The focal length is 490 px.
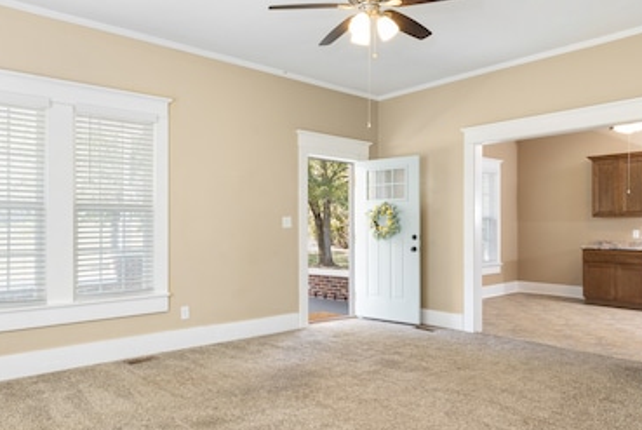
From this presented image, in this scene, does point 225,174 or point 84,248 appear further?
point 225,174

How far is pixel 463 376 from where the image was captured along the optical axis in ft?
12.7

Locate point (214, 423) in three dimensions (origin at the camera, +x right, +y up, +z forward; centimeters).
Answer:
(-64, -126, 287)

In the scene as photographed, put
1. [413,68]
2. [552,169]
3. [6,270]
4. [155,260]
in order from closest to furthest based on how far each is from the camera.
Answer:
[6,270], [155,260], [413,68], [552,169]

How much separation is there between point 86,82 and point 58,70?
8.8 inches

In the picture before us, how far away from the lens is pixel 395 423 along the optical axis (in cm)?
291

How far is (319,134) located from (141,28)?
2.29 meters

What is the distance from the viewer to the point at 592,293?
299 inches

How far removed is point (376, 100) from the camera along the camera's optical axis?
651cm

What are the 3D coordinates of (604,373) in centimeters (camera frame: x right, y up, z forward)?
(228, -128, 399)

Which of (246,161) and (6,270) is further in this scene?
(246,161)

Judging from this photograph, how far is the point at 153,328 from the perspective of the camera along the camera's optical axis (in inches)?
173

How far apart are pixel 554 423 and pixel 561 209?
6337 mm

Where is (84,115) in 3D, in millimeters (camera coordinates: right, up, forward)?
(-1993, 829, 4043)

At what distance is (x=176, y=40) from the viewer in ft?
15.0

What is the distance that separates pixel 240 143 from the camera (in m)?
5.09

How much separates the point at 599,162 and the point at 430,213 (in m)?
3.83

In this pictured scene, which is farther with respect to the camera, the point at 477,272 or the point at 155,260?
the point at 477,272

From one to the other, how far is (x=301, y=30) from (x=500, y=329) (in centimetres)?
398

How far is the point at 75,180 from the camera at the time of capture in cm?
398

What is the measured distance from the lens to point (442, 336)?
5.25 meters

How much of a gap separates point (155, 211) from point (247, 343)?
5.20ft

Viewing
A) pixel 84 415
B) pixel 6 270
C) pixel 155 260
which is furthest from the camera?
pixel 155 260
